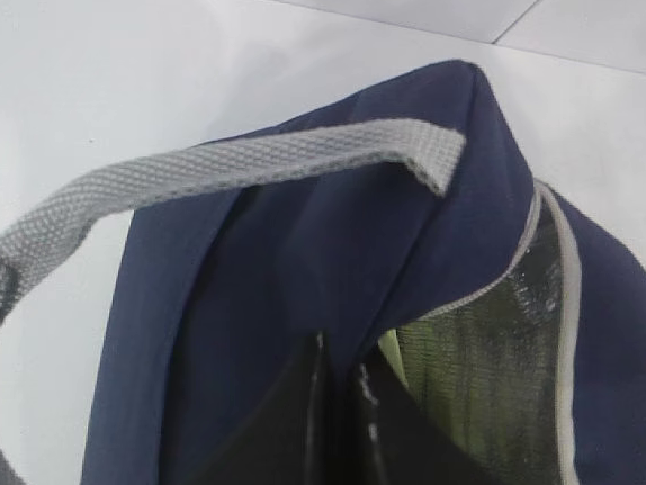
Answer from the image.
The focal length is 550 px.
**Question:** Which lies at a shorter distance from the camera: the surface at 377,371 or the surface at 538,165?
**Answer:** the surface at 377,371

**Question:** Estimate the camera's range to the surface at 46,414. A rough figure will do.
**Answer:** 30 cm

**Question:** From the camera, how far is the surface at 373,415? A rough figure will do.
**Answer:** 8 cm

